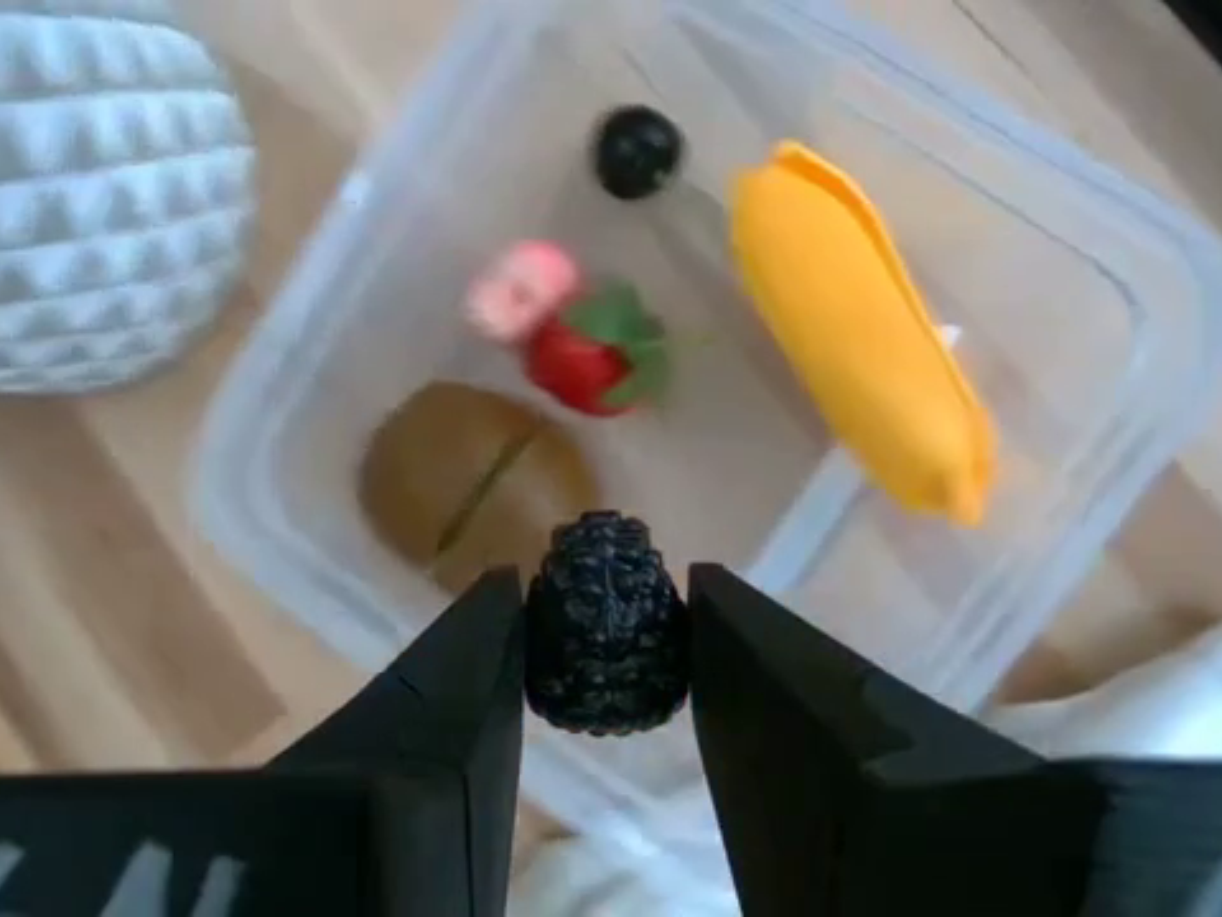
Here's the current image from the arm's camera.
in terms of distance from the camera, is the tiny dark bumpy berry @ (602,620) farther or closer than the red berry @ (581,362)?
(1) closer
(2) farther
1
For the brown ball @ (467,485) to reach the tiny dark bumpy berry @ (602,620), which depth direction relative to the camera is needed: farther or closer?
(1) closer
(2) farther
1
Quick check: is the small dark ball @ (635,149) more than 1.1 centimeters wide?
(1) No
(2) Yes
2
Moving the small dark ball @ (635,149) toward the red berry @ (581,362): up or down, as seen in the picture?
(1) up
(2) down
2
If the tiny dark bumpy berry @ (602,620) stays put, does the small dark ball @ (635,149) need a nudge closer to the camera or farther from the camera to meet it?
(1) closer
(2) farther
1
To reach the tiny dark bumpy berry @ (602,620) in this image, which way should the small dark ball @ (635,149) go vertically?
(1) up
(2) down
2
